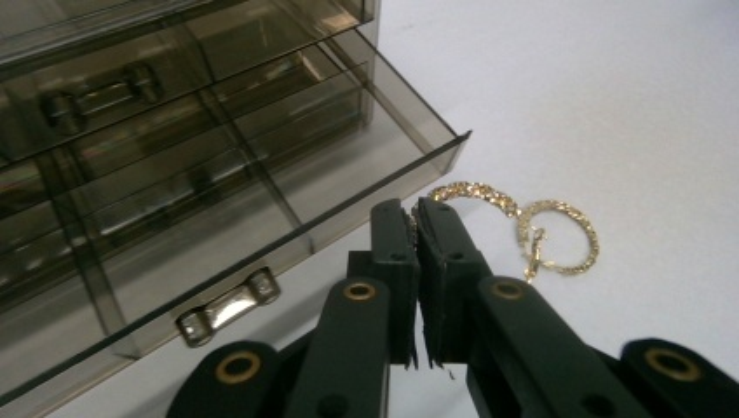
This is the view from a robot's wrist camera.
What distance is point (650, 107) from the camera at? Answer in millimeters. About 259 millimeters
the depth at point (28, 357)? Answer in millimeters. About 158 millimeters
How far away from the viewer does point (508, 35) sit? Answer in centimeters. About 29 centimeters
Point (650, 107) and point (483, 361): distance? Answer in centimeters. About 27 centimeters
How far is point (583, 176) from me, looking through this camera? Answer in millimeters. About 224 millimeters
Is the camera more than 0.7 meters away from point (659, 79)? No
